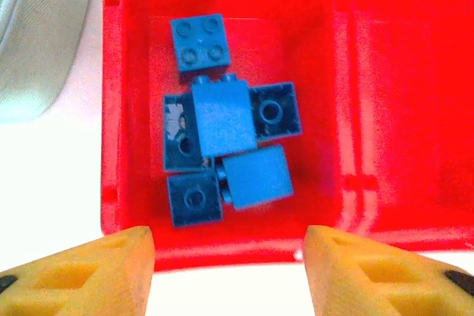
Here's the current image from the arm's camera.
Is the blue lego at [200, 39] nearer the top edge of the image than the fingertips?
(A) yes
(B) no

A

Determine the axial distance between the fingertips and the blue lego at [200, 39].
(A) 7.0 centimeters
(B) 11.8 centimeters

B

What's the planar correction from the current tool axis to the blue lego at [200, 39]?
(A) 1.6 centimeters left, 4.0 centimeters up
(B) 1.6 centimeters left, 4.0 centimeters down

A

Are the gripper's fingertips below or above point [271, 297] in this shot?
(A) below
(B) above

B

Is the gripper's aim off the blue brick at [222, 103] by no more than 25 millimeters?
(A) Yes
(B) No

A

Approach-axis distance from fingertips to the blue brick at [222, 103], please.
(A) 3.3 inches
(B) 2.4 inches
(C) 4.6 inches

A

